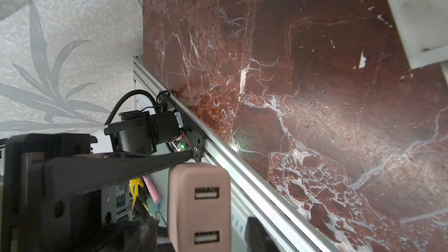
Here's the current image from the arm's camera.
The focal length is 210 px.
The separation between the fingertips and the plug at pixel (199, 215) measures 0.005 m.
